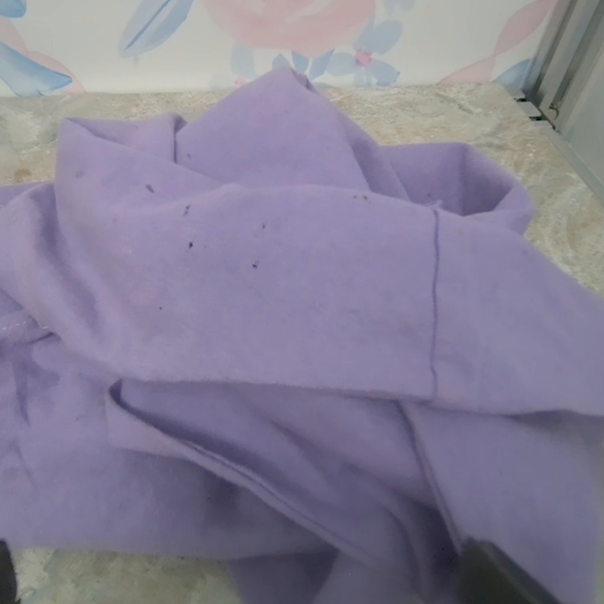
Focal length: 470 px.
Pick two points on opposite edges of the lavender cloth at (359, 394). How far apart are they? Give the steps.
Real size ~ 18.9 cm
Endpoints: (285, 71), (406, 599)
Size in pixels = sqrt((406 - 285)**2 + (599 - 71)**2) = 542 px
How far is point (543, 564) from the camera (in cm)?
12.2
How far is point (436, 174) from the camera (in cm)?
22.1
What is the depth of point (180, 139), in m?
0.196
